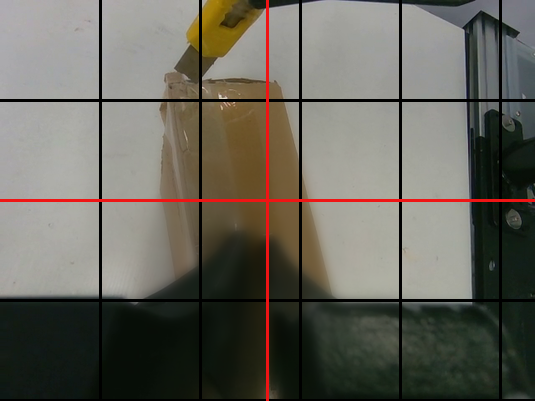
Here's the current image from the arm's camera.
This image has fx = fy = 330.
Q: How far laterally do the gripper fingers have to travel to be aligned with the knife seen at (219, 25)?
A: left by 0.6 inches
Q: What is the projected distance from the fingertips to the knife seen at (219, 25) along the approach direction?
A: 2.3 inches
